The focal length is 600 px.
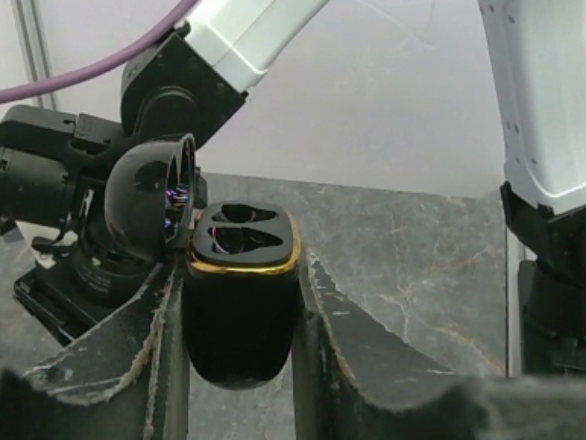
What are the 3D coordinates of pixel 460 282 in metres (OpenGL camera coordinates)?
(0.170, -0.063, -0.622)

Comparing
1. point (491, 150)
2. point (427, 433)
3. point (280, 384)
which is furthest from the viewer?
point (491, 150)

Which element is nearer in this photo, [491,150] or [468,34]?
[468,34]

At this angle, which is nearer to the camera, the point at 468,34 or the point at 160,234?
the point at 160,234

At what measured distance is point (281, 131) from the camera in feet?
2.844

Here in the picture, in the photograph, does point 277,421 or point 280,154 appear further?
point 280,154

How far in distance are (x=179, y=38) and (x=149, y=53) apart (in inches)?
0.93

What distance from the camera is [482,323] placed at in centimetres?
56.5

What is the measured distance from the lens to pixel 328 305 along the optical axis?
0.106 meters

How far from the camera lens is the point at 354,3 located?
75.8 centimetres

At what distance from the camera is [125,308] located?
104 millimetres

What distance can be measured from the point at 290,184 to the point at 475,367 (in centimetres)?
40.3

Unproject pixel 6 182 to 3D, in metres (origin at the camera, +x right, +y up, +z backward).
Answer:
(-0.170, 0.022, -0.341)

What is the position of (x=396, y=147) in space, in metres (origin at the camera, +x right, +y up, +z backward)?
(0.142, 0.100, -0.828)

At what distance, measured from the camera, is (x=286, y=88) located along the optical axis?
0.836 meters

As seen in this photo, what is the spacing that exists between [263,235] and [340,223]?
0.617 meters

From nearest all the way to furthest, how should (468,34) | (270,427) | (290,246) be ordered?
(290,246), (270,427), (468,34)

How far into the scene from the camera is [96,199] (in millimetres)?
367

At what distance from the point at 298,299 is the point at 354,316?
0.063 ft

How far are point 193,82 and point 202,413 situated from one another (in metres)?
0.272

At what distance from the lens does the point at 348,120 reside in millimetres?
831

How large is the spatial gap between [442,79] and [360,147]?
0.476 feet

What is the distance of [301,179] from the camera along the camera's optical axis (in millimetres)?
892
